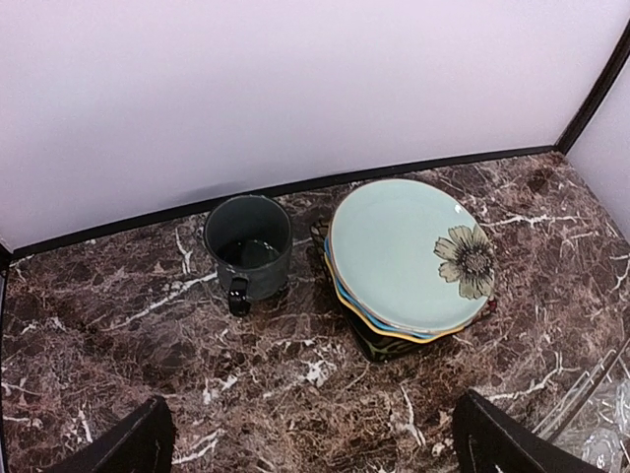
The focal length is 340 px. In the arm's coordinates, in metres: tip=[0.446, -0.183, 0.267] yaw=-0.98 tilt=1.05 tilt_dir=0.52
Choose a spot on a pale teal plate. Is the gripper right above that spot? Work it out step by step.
Pale teal plate: pixel (411, 255)
Where the gripper would land: (287, 441)
Error right in the image ≈ 0.133 m
Error up in the image ≈ 0.186 m
Image right, in the arm's axes = (cos(yaw), sin(yaw)) = (cos(-0.98), sin(-0.98)) = (0.557, -0.830)
Image up, in the arm's axes = (-sin(yaw), cos(yaw)) = (0.830, 0.557)
Move = error right · image right + error up · image up = 0.133 · (0.557, -0.830) + 0.186 · (0.830, 0.557) = (0.228, -0.007) m
Goal = tip + move = (0.446, -0.183) + (0.228, -0.007) = (0.674, -0.190) m
Distance to move = √(0.228² + (-0.007)²) = 0.228 m
Lined up (within 0.02 m)? 0.228 ≥ 0.02, so no
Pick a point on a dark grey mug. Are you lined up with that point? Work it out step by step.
Dark grey mug: pixel (248, 234)
Where the gripper would land: (287, 441)
Error right in the image ≈ -0.050 m
Error up in the image ≈ 0.227 m
Image right, in the arm's axes = (cos(yaw), sin(yaw)) = (cos(-0.98), sin(-0.98)) = (0.557, -0.830)
Image up, in the arm's axes = (-sin(yaw), cos(yaw)) = (0.830, 0.557)
Move = error right · image right + error up · image up = -0.050 · (0.557, -0.830) + 0.227 · (0.830, 0.557) = (0.161, 0.168) m
Goal = tip + move = (0.446, -0.183) + (0.161, 0.168) = (0.607, -0.015) m
Distance to move = √(0.161² + 0.168²) = 0.233 m
Lined up (within 0.02 m)? 0.233 ≥ 0.02, so no
